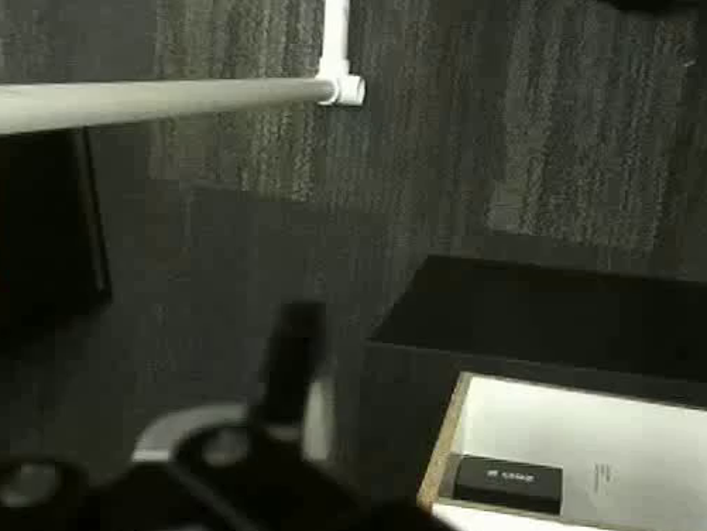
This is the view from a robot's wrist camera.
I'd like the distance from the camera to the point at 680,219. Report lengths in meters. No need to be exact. 1.35 meters
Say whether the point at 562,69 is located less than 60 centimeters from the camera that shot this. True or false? false
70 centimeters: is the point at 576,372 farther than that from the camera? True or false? true
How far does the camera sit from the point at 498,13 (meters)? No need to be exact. 1.36 meters
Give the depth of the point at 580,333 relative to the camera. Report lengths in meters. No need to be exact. 1.08 meters
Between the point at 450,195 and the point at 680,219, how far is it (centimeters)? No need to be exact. 31 centimeters
